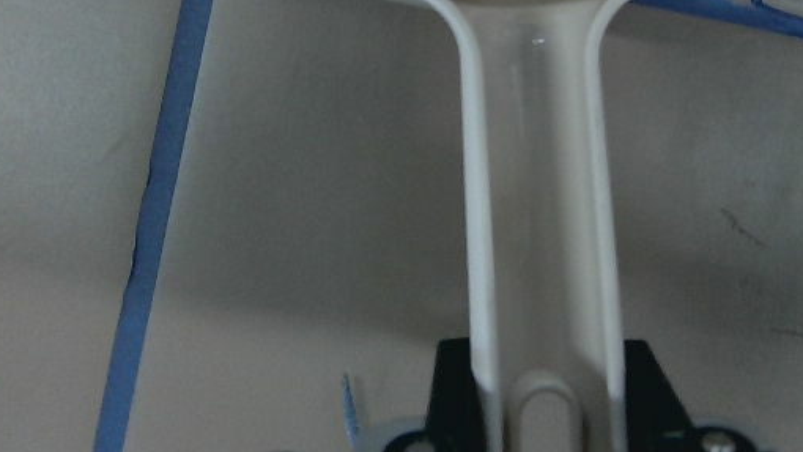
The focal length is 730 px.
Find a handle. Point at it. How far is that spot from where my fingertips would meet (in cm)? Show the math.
Where the fingertips would meet: pixel (542, 389), depth: about 16.0 cm
Handle: pixel (542, 274), depth: about 15.9 cm
Ahead = object depth - fingertip depth = 15.9 - 16.0 = -0.1 cm
Right of the fingertips: about 0.0 cm
Down from the fingertips: about -2.5 cm
Total distance = sqrt(ahead^2 + right^2 + down^2) = sqrt((-0.1)^2 + 0.0^2 + (-2.5)^2) = 2.5 cm
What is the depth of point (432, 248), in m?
0.24
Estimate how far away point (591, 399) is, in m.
0.15
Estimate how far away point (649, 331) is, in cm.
23.7
